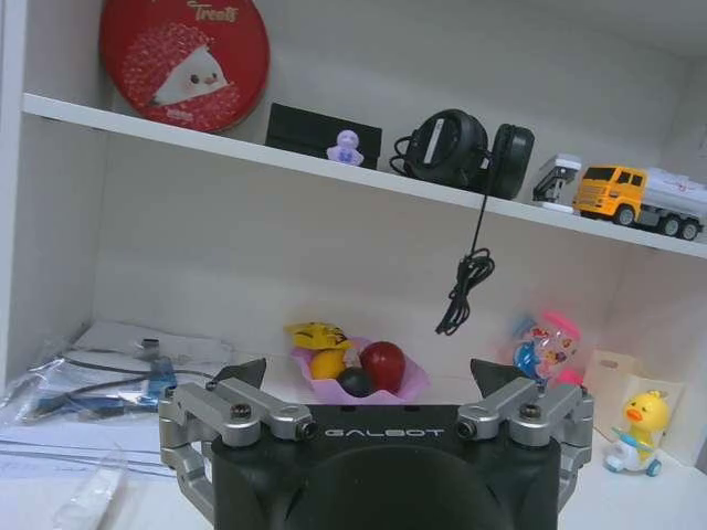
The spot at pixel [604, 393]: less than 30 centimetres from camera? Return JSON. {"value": false}
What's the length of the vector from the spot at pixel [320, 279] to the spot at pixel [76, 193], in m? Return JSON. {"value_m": 0.38}
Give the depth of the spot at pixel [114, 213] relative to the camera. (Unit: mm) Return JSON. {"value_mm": 677}
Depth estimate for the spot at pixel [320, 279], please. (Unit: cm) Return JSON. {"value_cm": 76}
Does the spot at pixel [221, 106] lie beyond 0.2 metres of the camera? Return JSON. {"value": true}
